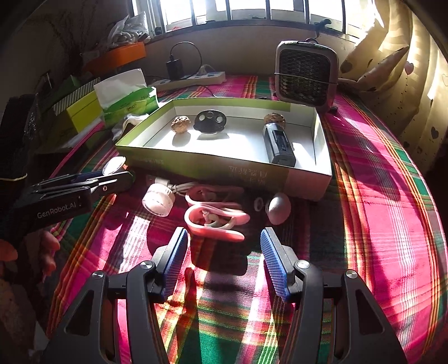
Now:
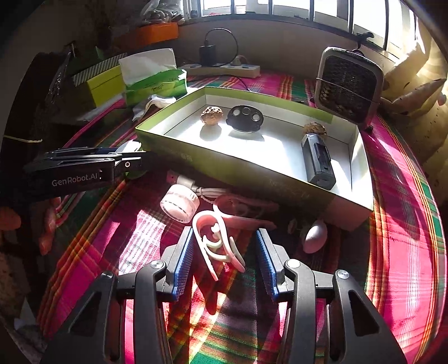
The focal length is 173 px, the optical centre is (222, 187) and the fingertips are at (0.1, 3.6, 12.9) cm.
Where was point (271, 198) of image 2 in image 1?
[237, 183]
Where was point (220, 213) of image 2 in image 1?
[192, 201]
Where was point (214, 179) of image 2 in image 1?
[187, 176]
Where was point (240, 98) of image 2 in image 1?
[205, 105]
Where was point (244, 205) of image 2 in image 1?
[213, 193]
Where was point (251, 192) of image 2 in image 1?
[219, 181]
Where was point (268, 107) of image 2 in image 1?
[231, 108]
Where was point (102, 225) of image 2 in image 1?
[97, 232]
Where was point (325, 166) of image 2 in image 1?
[283, 148]
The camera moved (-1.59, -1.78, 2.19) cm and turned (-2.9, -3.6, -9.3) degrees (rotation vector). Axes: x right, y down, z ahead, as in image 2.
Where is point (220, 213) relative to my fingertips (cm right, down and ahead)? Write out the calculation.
Match in image 1: (192, 201)
Lens distortion: small
Corrected for the turn = (192, 201) rotated by (2.9, 3.6, 9.3) degrees = (202, 188)
Disparity in y = 188 - 213 = -25 px
Pixels from centre = 188 - 187 = 1 px
Depth = (focal length * move down - pixels from centre * move ahead) / disparity = (173 * (-1.78) - 1 * 2.19) / (-25) = (-307.94 - 2.19) / (-25) = -310.13 / (-25) = 12.4 cm
Right of the camera = (x - centre x) * depth / focal length = (220 - 222) * 12.4 / 173 = -0.1 cm
Down from the camera = (y - centre y) * depth / focal length = (213 - 187) * 12.4 / 173 = 1.9 cm
Offset = (right, down, depth) - fingertips = (-0.1, 1.9, 12.4) - (0.1, 3.6, 12.9) = (-0.2, -1.7, -0.5) cm
Would the fingertips close on that exact spot? no
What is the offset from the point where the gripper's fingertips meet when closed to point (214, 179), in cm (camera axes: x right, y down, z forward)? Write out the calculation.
Match in image 1: (187, 176)
Lens distortion: small
Corrected for the turn = (187, 176) rotated by (2.9, 3.6, 9.3) degrees = (201, 163)
Disparity in y = 163 - 179 = -16 px
Pixels from centre = 163 - 187 = -24 px
Depth = (focal length * move down - pixels from centre * move ahead) / disparity = (173 * (-1.78) - (-24) * 2.19) / (-16) = (-307.94 - (-52.56)) / (-16) = -255.38 / (-16) = 16.0 cm
Right of the camera = (x - centre x) * depth / focal length = (214 - 222) * 16.0 / 173 = -0.7 cm
Down from the camera = (y - centre y) * depth / focal length = (179 - 187) * 16.0 / 173 = -0.7 cm
Offset = (right, down, depth) - fingertips = (-0.7, -0.7, 16.0) - (0.1, 3.6, 12.9) = (-0.8, -4.3, 3.1) cm
Would the fingertips close on that exact spot? no
